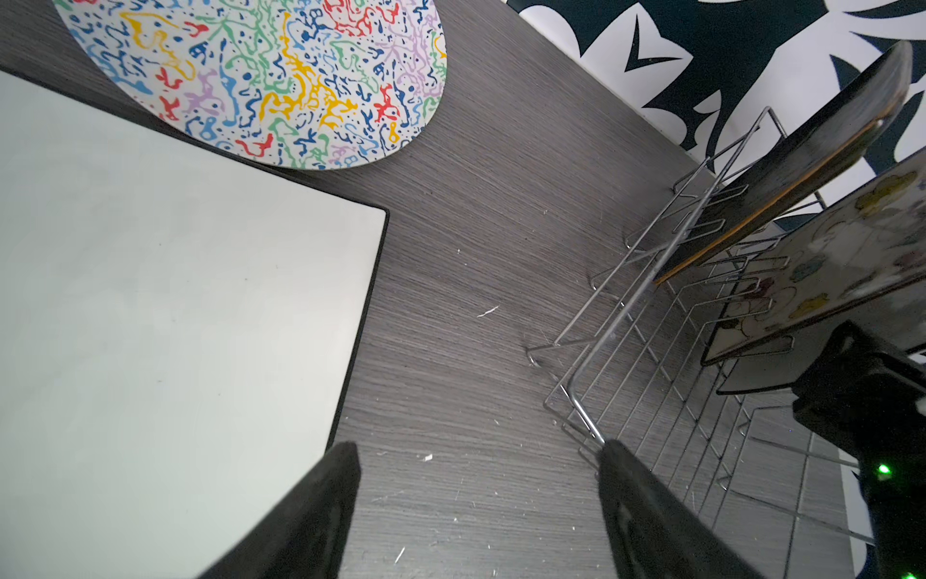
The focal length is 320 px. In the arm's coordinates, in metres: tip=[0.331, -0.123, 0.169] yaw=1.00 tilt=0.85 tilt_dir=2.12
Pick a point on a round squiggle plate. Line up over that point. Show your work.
Round squiggle plate: at (297, 83)
Spot straight below the gripper: (371, 414)
Offset right in the picture ~ -0.076 m
Offset up in the picture ~ 0.221 m
Picture right, in the arm's axes = (cos(yaw), sin(yaw)) = (cos(1.00), sin(1.00)) = (0.540, 0.841)
Picture up, in the arm's axes = (-sin(yaw), cos(yaw)) = (-0.841, 0.540)
Move = offset right * picture right + offset up * picture up = -0.076 * (0.540, 0.841) + 0.221 * (-0.841, 0.540) = (-0.227, 0.055) m
Goal = tip + move = (0.331, -0.123) + (-0.227, 0.055) = (0.104, -0.068) m
Length of the move = sqrt((-0.227)**2 + 0.055**2) = 0.234 m
Lined up to begin with (within 0.02 m)? 0.234 >= 0.02, so no
